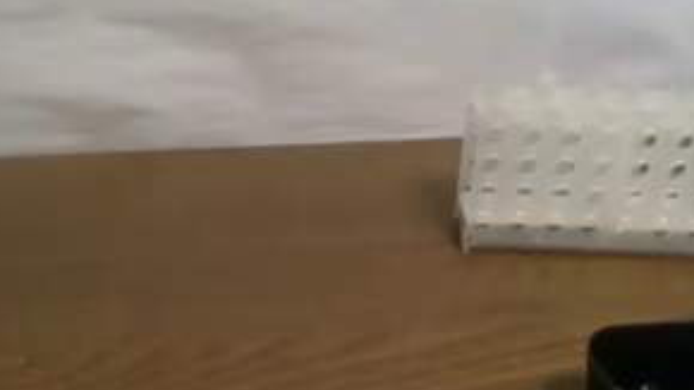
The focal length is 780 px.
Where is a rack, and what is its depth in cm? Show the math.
Location: (621, 175)
Edge pixels: (622, 253), (628, 93)
Size in pixels = √((628 - 622)² + (253 - 93)²) = 160 px
Actual size ≈ 10.1 cm
Depth = focal length × actual size / size in pixels = 780 × 10.1 / 160 = 49.2 cm
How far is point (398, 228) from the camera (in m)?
0.520
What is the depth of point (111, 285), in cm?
46.0
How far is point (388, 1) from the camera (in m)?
0.593
